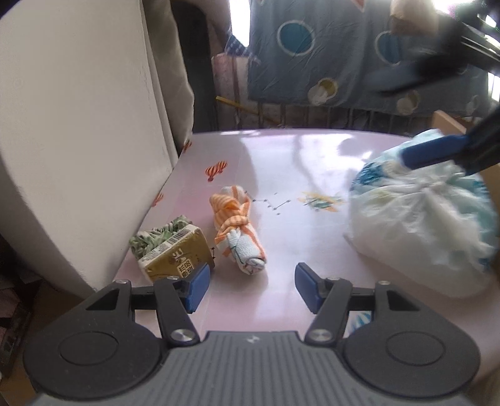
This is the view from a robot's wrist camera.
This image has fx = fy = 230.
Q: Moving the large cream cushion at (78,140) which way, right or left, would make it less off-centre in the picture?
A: right
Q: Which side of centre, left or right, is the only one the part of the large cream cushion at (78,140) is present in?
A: left
